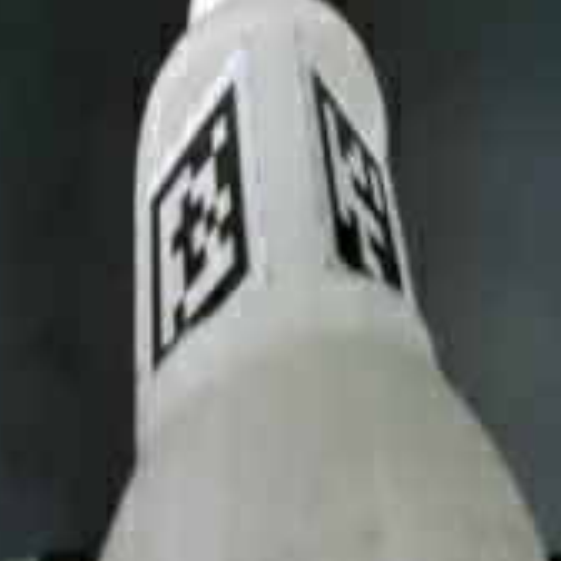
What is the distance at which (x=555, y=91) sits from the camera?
0.805 feet

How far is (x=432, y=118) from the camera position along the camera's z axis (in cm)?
23.8

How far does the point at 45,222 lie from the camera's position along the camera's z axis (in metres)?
0.216

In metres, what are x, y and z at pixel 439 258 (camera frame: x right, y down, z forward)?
(0.070, -0.005, 0.234)

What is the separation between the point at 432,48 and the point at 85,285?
16.2cm

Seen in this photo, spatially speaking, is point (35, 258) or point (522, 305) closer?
point (35, 258)

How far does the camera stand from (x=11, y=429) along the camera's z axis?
8.22 inches

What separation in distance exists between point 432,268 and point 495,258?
0.029 m

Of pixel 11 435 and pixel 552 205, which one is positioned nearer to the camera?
pixel 11 435

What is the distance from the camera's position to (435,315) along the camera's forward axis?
232mm

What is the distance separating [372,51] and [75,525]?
0.169 m

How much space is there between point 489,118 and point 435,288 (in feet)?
0.167

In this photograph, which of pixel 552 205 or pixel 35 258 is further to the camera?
pixel 552 205

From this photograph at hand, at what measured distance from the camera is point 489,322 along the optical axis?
0.234 metres

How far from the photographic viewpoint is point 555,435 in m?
0.234

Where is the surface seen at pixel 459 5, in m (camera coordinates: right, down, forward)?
(0.081, -0.070, 0.243)

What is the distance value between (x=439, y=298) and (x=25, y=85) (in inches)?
7.19

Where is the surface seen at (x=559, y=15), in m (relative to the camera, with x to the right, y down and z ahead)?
(0.128, -0.069, 0.248)

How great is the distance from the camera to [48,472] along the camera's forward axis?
0.686 feet

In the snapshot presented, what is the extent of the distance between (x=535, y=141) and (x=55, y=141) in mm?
210

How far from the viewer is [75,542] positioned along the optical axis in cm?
20.8
